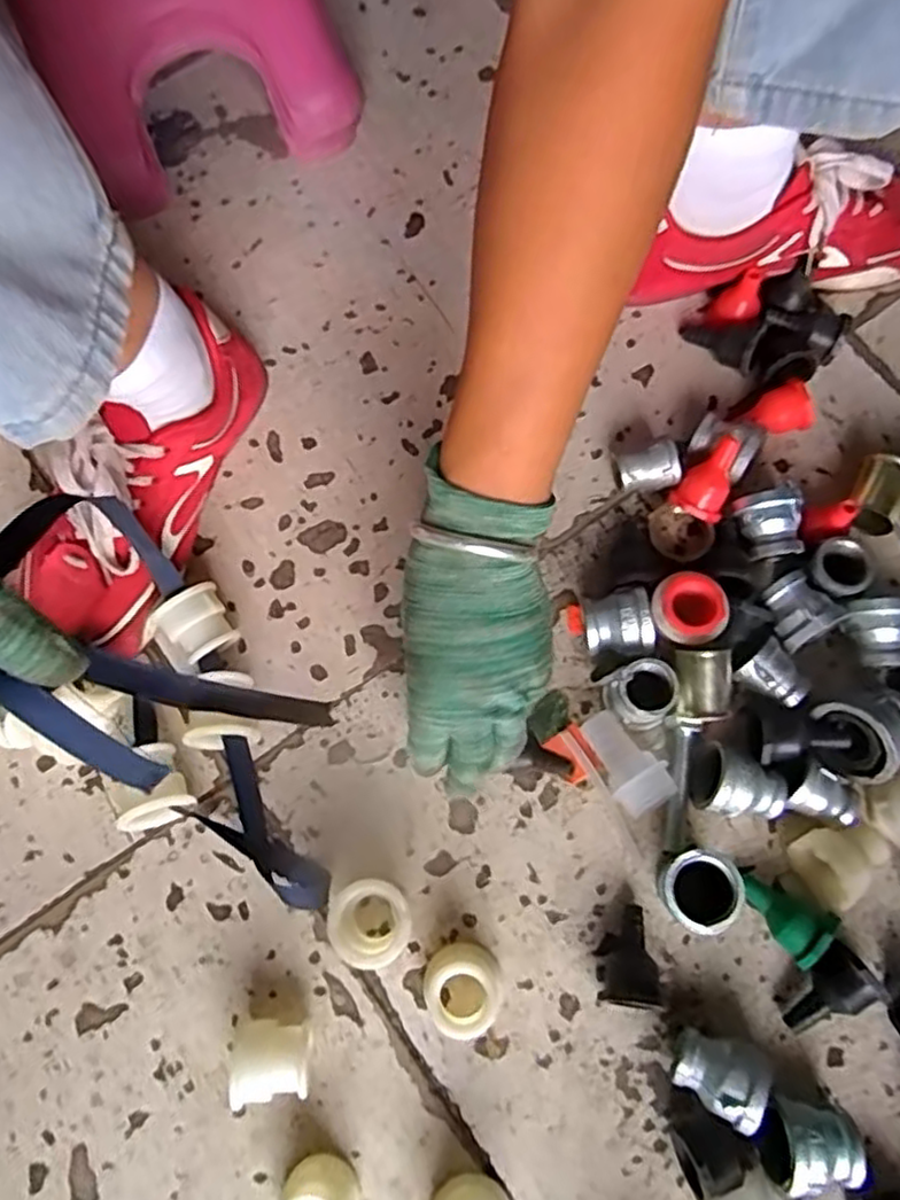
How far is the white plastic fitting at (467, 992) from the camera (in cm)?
40.5
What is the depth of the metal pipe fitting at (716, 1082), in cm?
39.5
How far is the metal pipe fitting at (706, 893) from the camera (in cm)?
41.8
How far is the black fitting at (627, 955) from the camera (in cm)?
41.6
